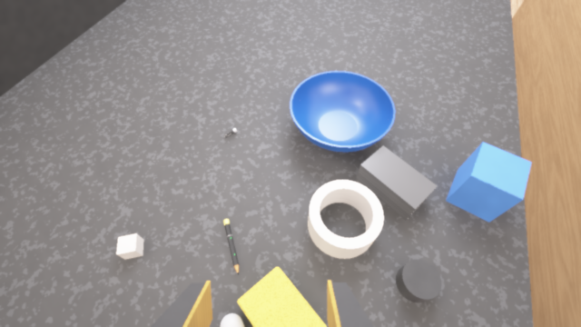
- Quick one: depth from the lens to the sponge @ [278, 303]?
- It's 35.4 cm away.
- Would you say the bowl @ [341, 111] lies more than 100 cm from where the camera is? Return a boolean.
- False
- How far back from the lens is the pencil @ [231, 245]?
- Close to 42.4 cm.
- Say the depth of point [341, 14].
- Roughly 77.4 cm from the viewpoint.
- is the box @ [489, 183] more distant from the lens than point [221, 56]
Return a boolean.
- False
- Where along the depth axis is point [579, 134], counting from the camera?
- 69.2 cm or so.
